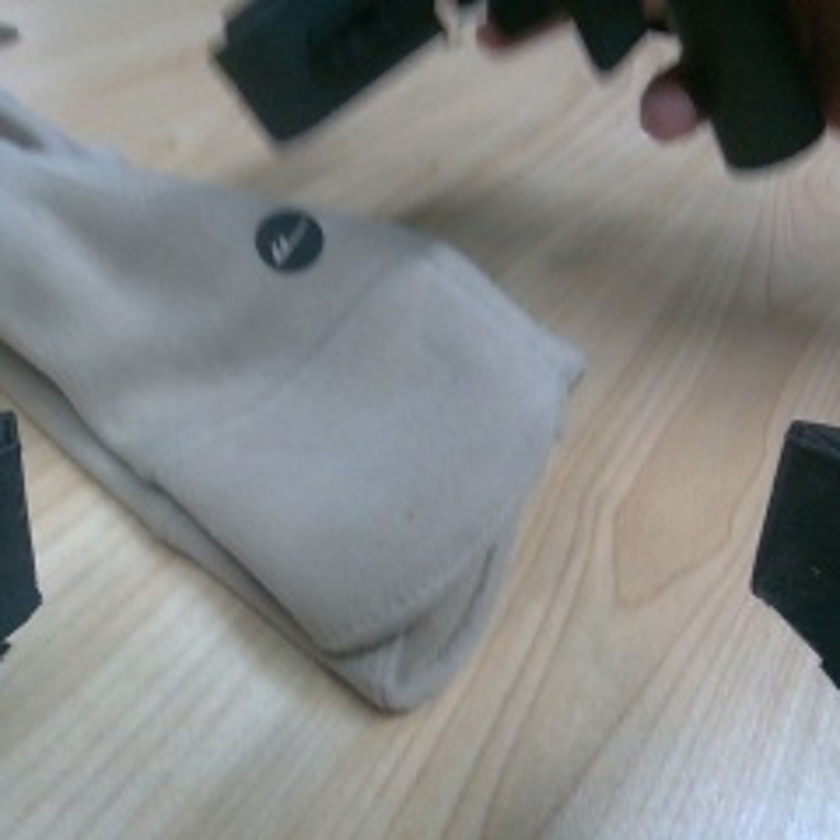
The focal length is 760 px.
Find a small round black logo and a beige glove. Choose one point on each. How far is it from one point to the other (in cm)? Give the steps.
Small round black logo: at (288, 236), depth ≈ 16.9 cm
Beige glove: at (274, 362), depth ≈ 16.8 cm
Offset across the image ≈ 2.8 cm
Depth offset = 16.9 - 16.8 = 0.1 cm
Total distance = sqrt(offset across the image^2 + depth offset^2) = sqrt(2.8^2 + 0.1^2) = 2.8 cm
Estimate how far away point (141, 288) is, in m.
0.176
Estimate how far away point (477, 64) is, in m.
0.376
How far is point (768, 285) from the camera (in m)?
0.239
